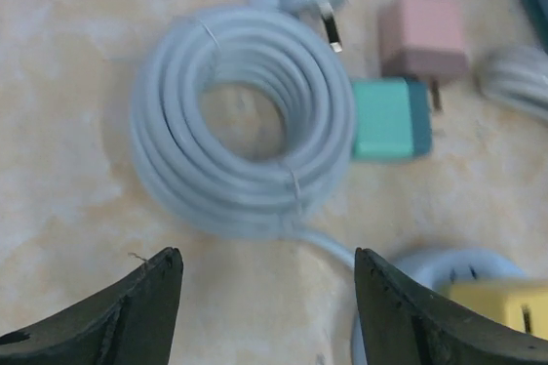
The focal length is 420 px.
Determine if the yellow plug at (x=531, y=304) sits right or left of the pink plug at (x=422, y=48) in the picture. right
Image-space vertical direction of the yellow plug at (x=531, y=304) relative to the pink plug at (x=422, y=48): up or down? down
